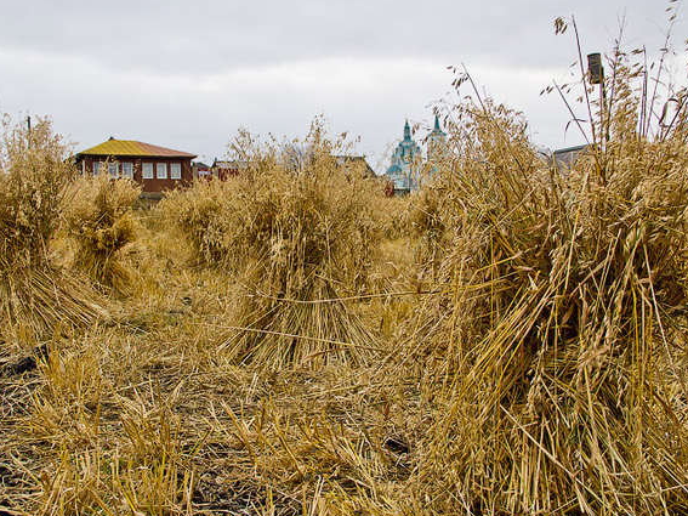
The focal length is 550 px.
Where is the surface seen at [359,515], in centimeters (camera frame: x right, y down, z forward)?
(6, 92, 194)

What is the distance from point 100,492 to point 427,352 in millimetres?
1330

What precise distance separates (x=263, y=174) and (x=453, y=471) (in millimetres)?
2887

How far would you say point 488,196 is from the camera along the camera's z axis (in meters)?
1.83

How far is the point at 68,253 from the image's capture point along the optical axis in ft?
20.4

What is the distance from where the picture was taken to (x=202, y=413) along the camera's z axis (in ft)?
9.55

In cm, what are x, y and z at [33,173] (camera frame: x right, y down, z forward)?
(-252, -69, 443)

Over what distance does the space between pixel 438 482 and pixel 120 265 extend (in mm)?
5509

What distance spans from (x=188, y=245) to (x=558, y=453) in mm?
8430

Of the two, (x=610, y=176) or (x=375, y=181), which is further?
(x=375, y=181)

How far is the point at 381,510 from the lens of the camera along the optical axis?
74.0 inches

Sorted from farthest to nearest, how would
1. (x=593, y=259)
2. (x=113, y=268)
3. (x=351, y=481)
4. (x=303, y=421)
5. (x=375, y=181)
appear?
(x=113, y=268)
(x=375, y=181)
(x=303, y=421)
(x=351, y=481)
(x=593, y=259)

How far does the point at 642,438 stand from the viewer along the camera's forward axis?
5.36ft

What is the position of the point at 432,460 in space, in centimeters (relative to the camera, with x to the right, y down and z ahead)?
(30, 69, 185)

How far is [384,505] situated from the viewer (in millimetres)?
1970

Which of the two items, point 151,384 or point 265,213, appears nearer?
point 151,384

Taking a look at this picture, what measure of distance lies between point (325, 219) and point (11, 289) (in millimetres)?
2613

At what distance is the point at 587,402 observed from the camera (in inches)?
62.1

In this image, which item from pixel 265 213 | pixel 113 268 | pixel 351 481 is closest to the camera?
pixel 351 481

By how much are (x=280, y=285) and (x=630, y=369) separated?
2614 mm

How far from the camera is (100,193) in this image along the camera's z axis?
20.9ft

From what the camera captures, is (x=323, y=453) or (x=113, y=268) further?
(x=113, y=268)

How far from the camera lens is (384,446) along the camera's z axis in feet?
8.12
